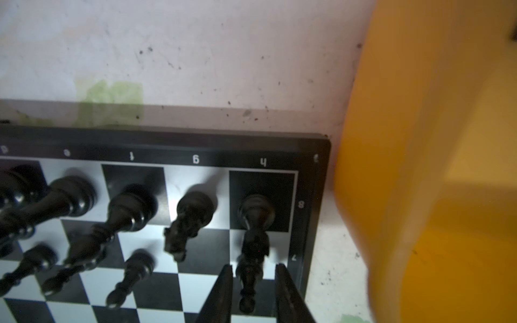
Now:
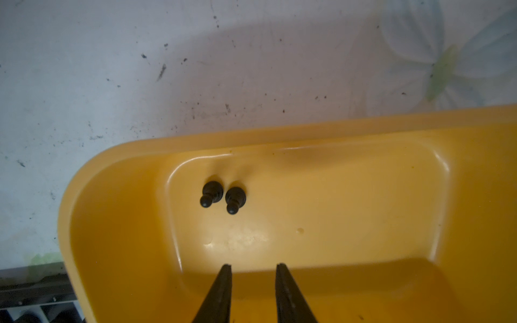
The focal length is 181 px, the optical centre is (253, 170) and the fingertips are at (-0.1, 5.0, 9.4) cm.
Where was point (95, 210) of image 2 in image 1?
out of view
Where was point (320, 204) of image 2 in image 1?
out of view
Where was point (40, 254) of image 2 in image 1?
[106, 81]
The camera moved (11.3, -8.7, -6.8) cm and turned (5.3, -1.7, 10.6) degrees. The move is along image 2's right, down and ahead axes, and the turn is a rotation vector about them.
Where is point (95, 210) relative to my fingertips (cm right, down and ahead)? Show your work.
Match in image 1: out of view, so can't triangulate
Depth by eye ~ 8.8 cm
Right of the camera = (x - centre x) * depth / focal length = (95 - 253) * 8.8 / 181 = -7.7 cm
Down from the camera = (y - centre y) * depth / focal length = (210 - 170) * 8.8 / 181 = 1.9 cm
Offset = (right, down, depth) - fingertips = (-7.7, 1.9, 8.8) - (-0.1, 5.0, 9.4) = (-7.6, -3.1, -0.6) cm
Would the fingertips close on that exact spot? no
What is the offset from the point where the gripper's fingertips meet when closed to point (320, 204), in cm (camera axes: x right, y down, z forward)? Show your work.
Match in image 1: out of view, so can't triangulate
Depth by eye ~ 14.1 cm
Right of the camera = (x - centre x) * depth / focal length = (320 - 253) * 14.1 / 181 = 5.2 cm
Down from the camera = (y - centre y) * depth / focal length = (204 - 170) * 14.1 / 181 = 2.6 cm
Offset = (right, down, depth) - fingertips = (5.2, 2.6, 14.1) - (-0.1, 5.0, 9.4) = (5.3, -2.4, 4.7) cm
Would the fingertips close on that exact spot? no
